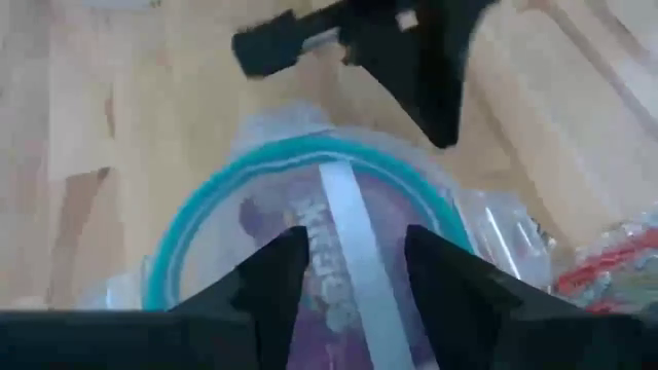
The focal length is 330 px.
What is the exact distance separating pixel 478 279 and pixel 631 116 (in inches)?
11.13

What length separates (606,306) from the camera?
0.195 m

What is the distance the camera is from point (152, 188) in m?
0.216

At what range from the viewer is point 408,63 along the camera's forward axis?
0.170 meters

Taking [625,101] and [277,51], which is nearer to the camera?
[277,51]

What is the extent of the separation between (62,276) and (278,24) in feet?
0.613

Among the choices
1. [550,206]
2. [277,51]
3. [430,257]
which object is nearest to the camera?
[430,257]

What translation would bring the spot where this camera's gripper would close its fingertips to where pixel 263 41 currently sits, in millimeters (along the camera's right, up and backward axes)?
(-42, 89, -53)

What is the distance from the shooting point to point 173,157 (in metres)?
0.225

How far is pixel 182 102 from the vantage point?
0.243 metres

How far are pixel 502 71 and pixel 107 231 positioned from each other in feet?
1.010

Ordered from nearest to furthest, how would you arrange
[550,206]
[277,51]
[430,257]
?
[430,257]
[277,51]
[550,206]

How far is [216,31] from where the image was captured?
0.272 m

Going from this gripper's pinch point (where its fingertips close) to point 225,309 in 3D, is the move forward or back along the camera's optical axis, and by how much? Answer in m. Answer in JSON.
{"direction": "back", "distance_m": 0.052}

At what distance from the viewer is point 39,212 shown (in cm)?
20.5

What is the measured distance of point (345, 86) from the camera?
0.840ft

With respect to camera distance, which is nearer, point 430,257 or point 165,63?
point 430,257

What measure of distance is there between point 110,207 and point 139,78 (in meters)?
0.102

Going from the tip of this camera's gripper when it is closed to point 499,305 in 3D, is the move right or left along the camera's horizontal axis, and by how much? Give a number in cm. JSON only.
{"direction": "right", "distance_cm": 2.0}

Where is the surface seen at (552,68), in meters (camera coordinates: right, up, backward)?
(0.183, 0.097, -0.270)

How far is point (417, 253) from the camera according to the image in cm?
9.6

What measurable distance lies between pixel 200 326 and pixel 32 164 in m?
0.258

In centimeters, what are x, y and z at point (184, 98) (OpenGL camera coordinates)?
(-10.6, 6.5, -24.5)

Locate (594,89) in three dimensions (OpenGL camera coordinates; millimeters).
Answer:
(211, 77, -263)

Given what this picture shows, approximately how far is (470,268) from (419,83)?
125mm

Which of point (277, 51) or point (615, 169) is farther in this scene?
point (615, 169)

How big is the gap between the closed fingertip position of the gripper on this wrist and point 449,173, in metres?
0.144
